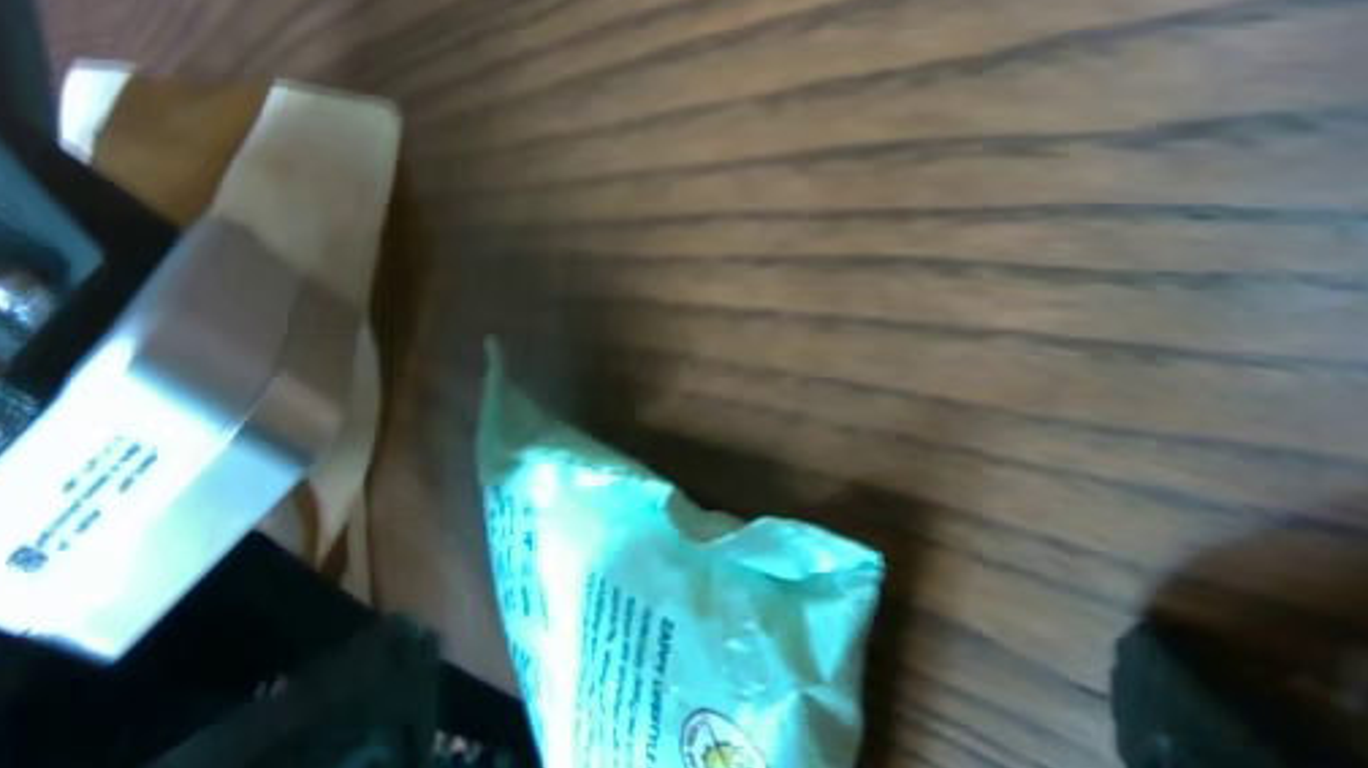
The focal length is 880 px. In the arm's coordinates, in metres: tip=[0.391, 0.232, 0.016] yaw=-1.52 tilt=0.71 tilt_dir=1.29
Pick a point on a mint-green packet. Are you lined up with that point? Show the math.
Mint-green packet: pixel (685, 614)
Going straight down, the gripper lands at: (820, 649)
Error right in the picture ≈ -0.018 m
Error up in the picture ≈ -0.001 m
Picture right, in the arm's axes = (cos(yaw), sin(yaw)) = (cos(-1.52), sin(-1.52)) = (0.051, -0.999)
Picture up, in the arm's axes = (-sin(yaw), cos(yaw)) = (0.999, 0.051)
Move = error right × picture right + error up × picture up = -0.018 × (0.051, -0.999) + (-0.001) × (0.999, 0.051) = (-0.002, 0.018) m
Goal = tip + move = (0.391, 0.232) + (-0.002, 0.018) = (0.389, 0.250) m
Length of the move = √((-0.002)² + 0.018²) = 0.018 m
Lined up (within 0.02 m)? 0.018 < 0.02, so yes
